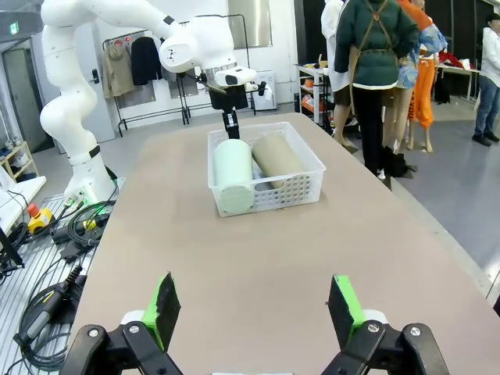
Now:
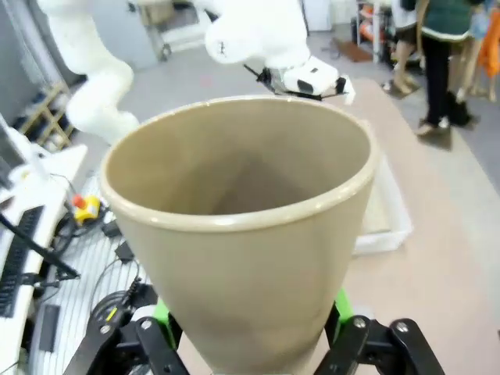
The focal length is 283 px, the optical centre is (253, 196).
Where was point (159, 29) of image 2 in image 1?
[118, 104]
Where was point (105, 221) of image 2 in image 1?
[56, 228]
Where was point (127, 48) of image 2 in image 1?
[88, 119]
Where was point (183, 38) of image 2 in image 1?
[137, 115]
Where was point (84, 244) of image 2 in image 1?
[32, 251]
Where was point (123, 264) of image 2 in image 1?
[66, 264]
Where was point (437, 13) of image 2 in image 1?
[365, 68]
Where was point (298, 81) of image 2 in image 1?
[226, 76]
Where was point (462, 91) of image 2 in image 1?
[398, 142]
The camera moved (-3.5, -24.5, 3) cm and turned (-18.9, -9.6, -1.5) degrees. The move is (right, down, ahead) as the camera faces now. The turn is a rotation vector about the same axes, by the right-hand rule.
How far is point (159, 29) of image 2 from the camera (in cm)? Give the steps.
In image 1: (118, 104)
Lens distortion: too large to triangulate
Depth by eye ~ 318.8 cm
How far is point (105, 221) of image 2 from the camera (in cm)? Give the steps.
In image 1: (56, 228)
Lens distortion: too large to triangulate
Depth by eye ~ 77.3 cm
